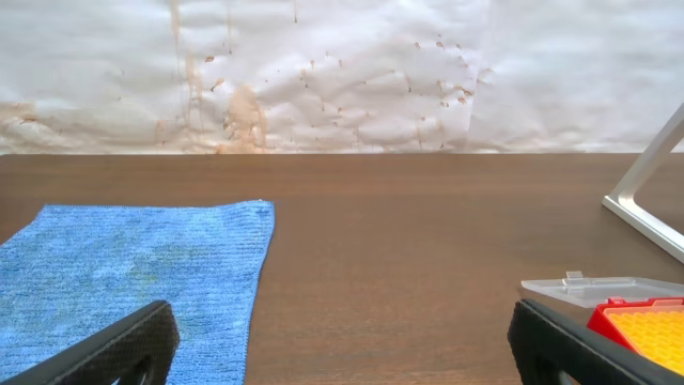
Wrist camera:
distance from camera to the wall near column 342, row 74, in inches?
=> That's 22.2 in.
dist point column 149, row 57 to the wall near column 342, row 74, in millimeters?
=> Approximately 303 mm.
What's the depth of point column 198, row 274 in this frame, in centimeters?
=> The depth is 34.6 cm.
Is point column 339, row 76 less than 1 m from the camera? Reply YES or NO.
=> YES
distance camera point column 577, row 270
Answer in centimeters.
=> Maybe 36.6 cm.
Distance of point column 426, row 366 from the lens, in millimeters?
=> The camera is 269 mm from point column 426, row 366.
